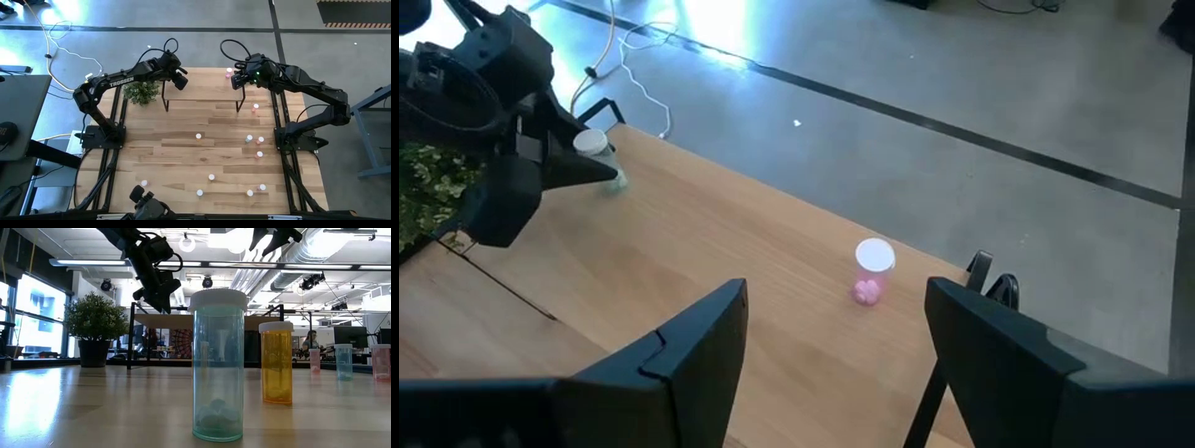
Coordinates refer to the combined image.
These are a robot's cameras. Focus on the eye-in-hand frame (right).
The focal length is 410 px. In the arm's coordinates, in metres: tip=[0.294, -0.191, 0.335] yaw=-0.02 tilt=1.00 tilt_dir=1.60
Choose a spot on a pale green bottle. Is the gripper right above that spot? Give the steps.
Pale green bottle: at (592, 147)
Spot straight below the gripper: (841, 430)
Error right in the image ≈ -0.203 m
Error up in the image ≈ 0.207 m
Image right, in the arm's axes = (cos(yaw), sin(yaw)) = (cos(-0.02), sin(-0.02)) = (1.000, -0.020)
Image up, in the arm's axes = (-sin(yaw), cos(yaw)) = (0.020, 1.000)
Move = error right * image right + error up * image up = -0.203 * (1.000, -0.020) + 0.207 * (0.020, 1.000) = (-0.199, 0.211) m
New position = tip + move = (0.294, -0.191) + (-0.199, 0.211) = (0.095, 0.020) m
Length of the move = sqrt((-0.199)^2 + 0.211^2) = 0.290 m
Lined up (within 0.02 m)? 0.290 >= 0.02, so no
